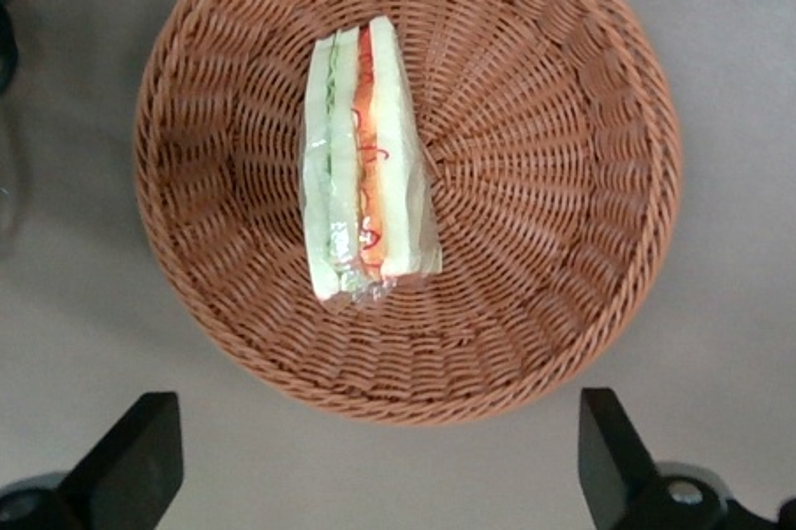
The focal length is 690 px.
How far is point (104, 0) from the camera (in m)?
0.403
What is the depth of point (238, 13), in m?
0.363
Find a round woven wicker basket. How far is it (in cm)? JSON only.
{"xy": [567, 184], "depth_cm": 40.3}
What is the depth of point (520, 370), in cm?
39.6
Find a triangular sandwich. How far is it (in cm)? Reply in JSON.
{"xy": [361, 164], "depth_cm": 32.2}
